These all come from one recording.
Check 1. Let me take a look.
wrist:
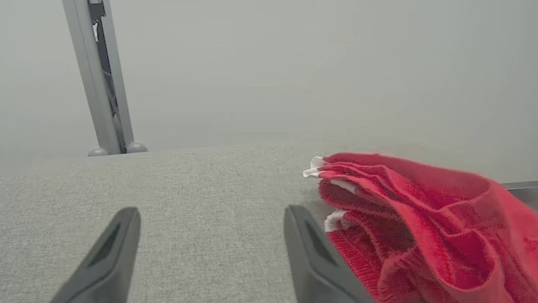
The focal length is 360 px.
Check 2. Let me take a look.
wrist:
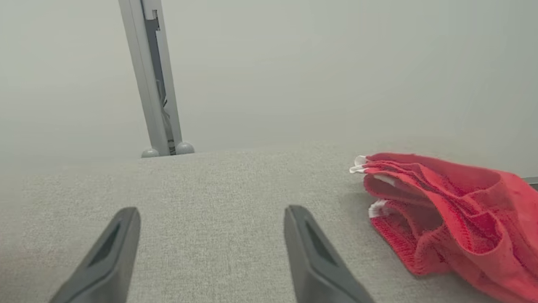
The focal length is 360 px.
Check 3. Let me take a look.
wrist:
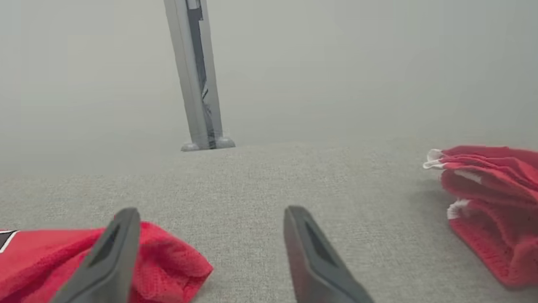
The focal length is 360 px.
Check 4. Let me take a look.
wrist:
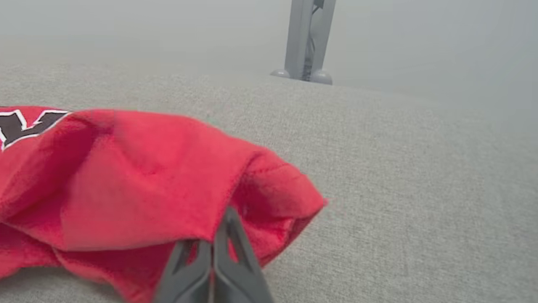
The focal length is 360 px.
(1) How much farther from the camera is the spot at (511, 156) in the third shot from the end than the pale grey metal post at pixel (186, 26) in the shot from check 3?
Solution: 25.1 cm
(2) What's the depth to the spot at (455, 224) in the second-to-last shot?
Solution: 27.8 cm
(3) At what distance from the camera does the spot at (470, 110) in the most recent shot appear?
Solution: 37.2 cm
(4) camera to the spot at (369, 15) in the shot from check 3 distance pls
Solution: 66.5 cm
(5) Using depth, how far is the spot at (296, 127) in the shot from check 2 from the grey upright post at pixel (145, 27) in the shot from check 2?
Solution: 35.7 cm
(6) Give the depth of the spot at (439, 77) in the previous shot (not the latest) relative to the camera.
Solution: 72.6 cm
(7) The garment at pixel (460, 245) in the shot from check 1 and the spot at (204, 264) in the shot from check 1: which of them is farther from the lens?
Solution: The spot at (204, 264) in the shot from check 1
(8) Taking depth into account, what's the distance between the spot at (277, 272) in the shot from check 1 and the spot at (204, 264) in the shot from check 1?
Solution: 4.6 cm
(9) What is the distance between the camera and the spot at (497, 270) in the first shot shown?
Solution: 15.1 cm
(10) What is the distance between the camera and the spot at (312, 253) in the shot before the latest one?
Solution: 8.7 cm
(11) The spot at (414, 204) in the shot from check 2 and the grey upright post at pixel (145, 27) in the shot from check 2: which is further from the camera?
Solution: The grey upright post at pixel (145, 27) in the shot from check 2
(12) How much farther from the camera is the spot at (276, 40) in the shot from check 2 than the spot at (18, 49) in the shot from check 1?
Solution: 14.7 cm
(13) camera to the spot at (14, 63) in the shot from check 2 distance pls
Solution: 61.5 cm
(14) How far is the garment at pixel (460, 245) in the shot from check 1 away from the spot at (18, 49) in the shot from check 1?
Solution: 66.1 cm
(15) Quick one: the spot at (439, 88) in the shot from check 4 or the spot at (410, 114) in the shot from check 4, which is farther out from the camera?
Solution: The spot at (439, 88) in the shot from check 4
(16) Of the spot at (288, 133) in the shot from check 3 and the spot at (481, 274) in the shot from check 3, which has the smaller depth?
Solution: The spot at (481, 274) in the shot from check 3
